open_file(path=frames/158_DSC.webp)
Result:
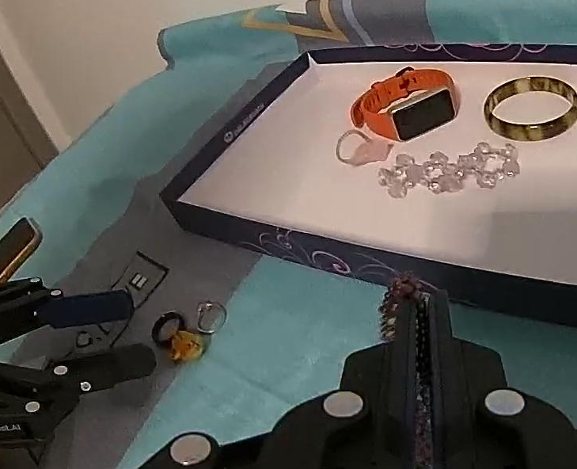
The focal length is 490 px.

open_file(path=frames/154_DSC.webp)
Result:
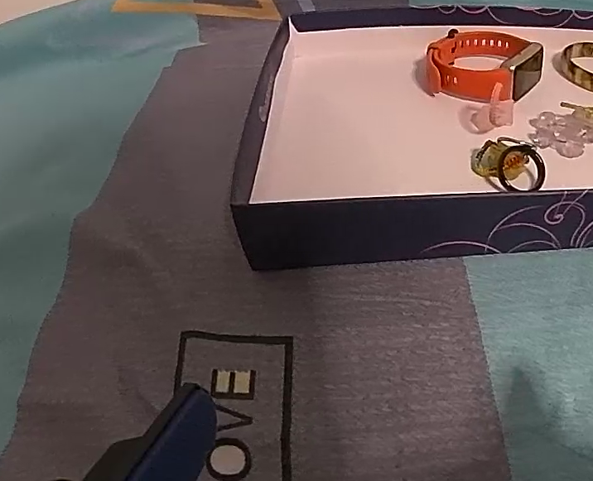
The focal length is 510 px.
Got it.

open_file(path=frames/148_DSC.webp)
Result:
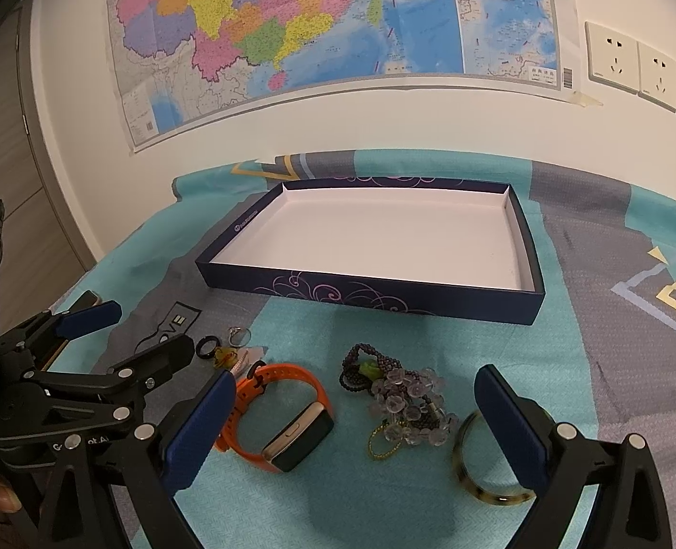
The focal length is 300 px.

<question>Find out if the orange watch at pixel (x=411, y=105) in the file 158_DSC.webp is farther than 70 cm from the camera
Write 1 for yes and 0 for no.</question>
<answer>0</answer>
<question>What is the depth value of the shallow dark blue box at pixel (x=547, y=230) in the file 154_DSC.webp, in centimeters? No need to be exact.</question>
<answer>17</answer>
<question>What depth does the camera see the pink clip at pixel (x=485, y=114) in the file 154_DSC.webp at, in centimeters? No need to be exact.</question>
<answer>23</answer>
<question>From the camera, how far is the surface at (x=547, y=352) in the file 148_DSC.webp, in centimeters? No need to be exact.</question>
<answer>15</answer>
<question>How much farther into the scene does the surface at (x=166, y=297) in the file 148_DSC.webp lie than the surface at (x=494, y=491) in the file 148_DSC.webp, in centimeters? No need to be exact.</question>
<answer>18</answer>
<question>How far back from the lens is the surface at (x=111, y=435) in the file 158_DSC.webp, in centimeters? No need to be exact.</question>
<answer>24</answer>
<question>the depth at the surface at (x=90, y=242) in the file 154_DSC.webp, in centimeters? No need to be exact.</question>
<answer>22</answer>
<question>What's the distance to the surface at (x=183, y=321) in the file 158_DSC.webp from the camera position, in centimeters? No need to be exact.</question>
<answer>28</answer>
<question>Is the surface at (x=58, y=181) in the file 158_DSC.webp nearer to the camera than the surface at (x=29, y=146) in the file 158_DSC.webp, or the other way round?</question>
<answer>surface at (x=58, y=181) in the file 158_DSC.webp</answer>
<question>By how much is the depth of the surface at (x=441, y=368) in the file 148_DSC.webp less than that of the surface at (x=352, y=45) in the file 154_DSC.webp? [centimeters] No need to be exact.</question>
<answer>14</answer>
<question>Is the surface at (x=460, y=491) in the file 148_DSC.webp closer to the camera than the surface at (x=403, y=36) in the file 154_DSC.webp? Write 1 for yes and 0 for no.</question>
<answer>1</answer>
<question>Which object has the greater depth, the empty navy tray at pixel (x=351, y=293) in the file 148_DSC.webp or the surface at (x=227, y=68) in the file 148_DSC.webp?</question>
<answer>surface at (x=227, y=68) in the file 148_DSC.webp</answer>
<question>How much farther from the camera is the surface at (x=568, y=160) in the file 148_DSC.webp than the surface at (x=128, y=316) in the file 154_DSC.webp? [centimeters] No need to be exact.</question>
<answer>10</answer>
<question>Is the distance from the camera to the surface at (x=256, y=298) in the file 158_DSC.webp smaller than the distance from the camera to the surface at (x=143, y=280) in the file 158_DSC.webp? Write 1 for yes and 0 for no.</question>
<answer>1</answer>
